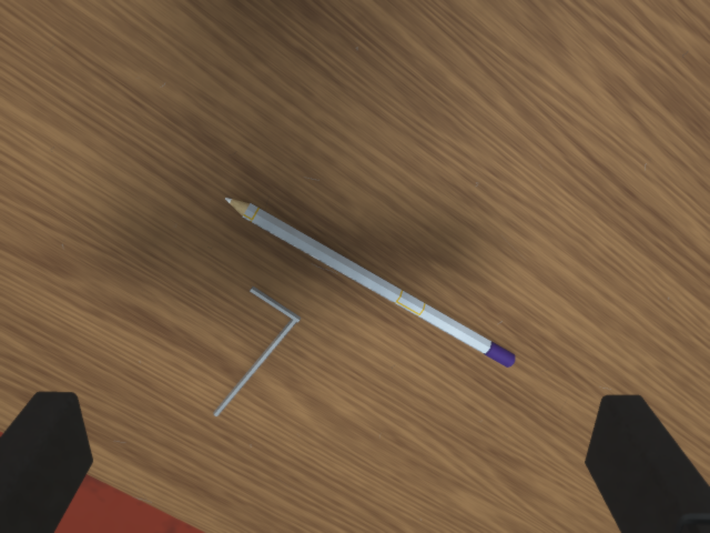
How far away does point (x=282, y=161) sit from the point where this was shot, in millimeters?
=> 219
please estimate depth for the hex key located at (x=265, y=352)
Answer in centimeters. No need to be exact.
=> 25
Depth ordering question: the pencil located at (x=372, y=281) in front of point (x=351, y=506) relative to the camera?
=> Yes
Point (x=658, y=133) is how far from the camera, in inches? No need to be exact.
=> 8
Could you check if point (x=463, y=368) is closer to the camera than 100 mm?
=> No
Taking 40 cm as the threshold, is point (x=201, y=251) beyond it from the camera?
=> No
